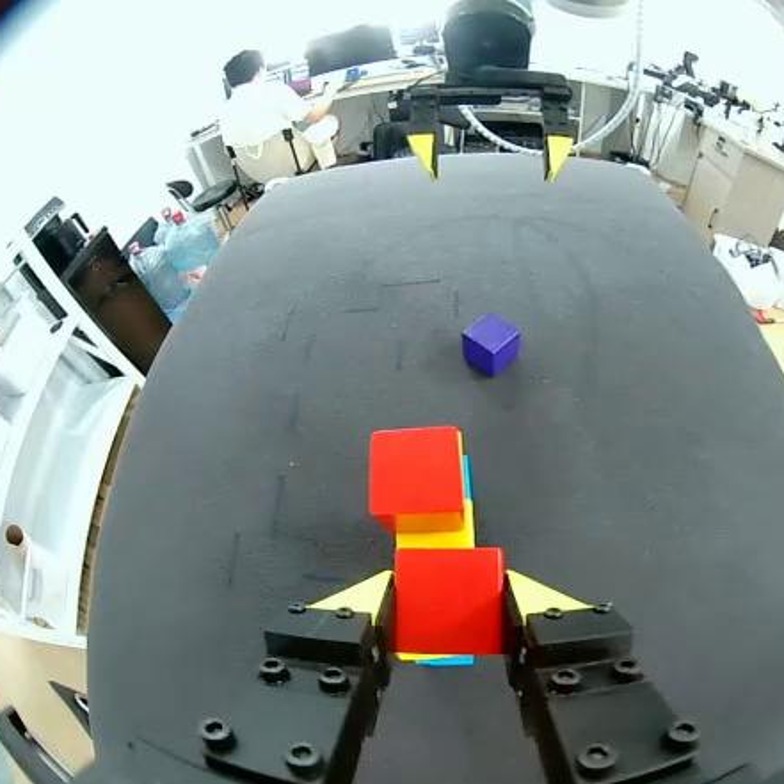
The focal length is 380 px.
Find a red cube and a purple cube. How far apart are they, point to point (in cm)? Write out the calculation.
Red cube: at (448, 587), depth ≈ 9.7 cm
Purple cube: at (491, 342), depth ≈ 26.1 cm
Gap across the image ≈ 11.3 cm
Depth gap = 26.1 − 9.7 = 16.4 cm
Distance = √(gap across the image² + depth gap²) = √(11.3² + 16.4²) = 19.9 cm
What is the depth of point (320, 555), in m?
0.226
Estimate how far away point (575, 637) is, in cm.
7.0
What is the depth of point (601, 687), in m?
0.058
